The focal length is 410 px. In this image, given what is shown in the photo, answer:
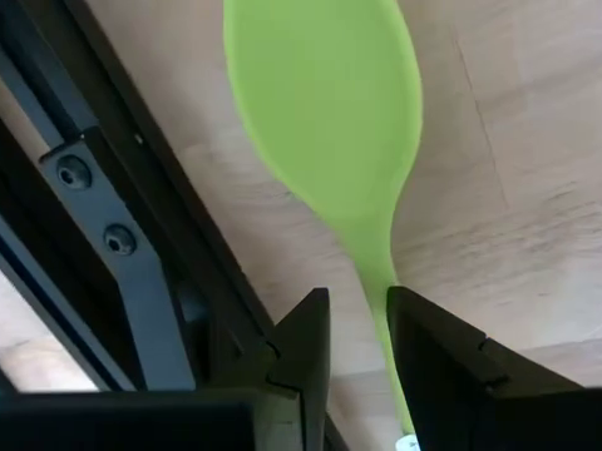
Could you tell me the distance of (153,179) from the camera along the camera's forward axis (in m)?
0.117

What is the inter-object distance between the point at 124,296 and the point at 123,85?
0.193 feet

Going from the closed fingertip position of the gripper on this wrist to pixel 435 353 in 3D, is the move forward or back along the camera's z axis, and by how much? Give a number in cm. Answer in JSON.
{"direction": "back", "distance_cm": 3.7}

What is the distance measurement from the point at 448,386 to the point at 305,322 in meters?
0.029

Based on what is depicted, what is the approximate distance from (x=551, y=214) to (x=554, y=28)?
0.139ft

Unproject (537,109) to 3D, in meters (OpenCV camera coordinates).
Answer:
(0.052, -0.026, 0.088)

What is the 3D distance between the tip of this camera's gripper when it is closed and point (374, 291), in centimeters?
1.0

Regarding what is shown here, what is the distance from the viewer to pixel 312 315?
0.085 metres

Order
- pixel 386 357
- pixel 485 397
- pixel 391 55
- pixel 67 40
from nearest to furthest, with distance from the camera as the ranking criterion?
pixel 485 397, pixel 391 55, pixel 67 40, pixel 386 357

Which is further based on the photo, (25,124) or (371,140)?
(25,124)

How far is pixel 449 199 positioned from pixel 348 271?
0.126ft

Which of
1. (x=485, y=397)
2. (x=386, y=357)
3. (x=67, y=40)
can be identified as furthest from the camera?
(x=386, y=357)

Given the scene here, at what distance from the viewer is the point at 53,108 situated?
4.20 inches

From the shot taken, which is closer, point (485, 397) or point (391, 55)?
point (485, 397)

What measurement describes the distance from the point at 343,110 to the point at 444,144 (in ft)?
0.091

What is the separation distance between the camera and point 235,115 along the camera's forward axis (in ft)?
0.375

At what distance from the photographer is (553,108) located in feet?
0.283

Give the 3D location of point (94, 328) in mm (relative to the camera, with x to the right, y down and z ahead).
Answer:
(-71, 35, 141)

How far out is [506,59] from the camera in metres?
0.086

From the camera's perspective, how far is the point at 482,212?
0.102 meters

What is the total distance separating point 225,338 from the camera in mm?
125

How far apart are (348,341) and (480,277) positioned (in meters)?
0.051

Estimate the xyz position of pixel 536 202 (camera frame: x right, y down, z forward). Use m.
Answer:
(0.058, -0.006, 0.096)

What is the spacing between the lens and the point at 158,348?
11.6 cm

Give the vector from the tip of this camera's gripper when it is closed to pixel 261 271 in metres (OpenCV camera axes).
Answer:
(-0.028, -0.005, 0.029)

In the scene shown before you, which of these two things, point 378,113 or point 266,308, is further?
point 266,308

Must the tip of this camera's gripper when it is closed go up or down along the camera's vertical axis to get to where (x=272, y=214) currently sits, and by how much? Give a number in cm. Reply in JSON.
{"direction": "up", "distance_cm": 2.4}
